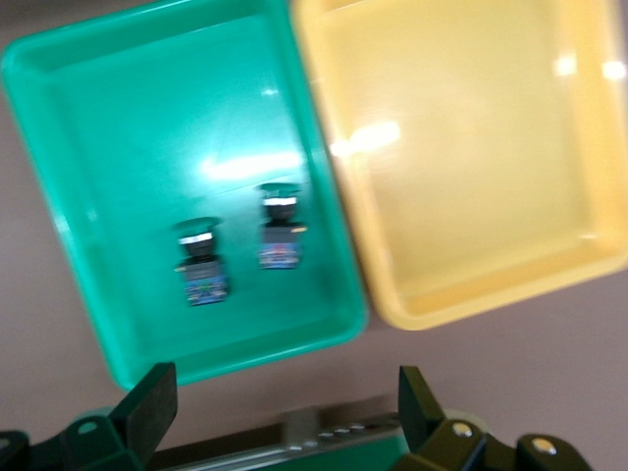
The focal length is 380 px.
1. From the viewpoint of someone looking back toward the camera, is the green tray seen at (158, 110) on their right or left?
right
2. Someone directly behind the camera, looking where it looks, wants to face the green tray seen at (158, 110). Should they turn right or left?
left
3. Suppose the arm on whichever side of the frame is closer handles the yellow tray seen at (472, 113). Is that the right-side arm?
yes
